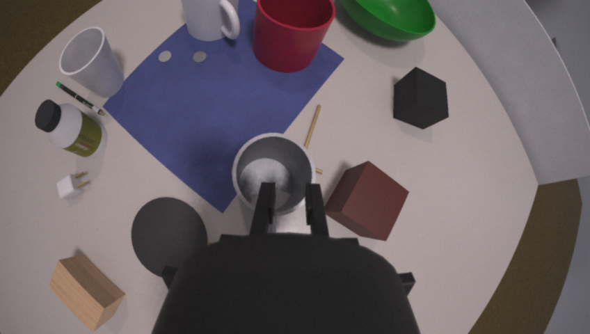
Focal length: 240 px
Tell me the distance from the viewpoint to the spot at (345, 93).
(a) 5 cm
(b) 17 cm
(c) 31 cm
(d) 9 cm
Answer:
(c)
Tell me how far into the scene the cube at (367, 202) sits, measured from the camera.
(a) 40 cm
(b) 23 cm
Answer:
(b)
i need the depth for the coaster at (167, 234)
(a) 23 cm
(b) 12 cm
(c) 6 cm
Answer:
(a)
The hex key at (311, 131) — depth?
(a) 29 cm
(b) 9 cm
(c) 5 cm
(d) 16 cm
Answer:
(a)
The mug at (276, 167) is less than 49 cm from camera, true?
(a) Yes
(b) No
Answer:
(a)
